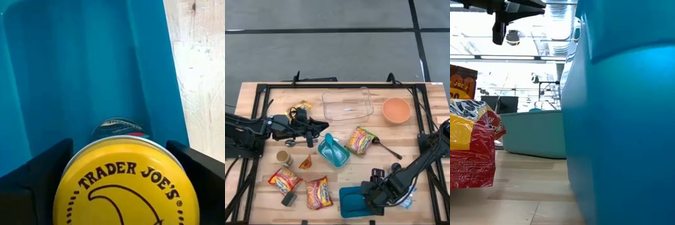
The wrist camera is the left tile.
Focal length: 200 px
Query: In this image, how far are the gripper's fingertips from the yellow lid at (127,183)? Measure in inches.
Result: About 1.9 inches
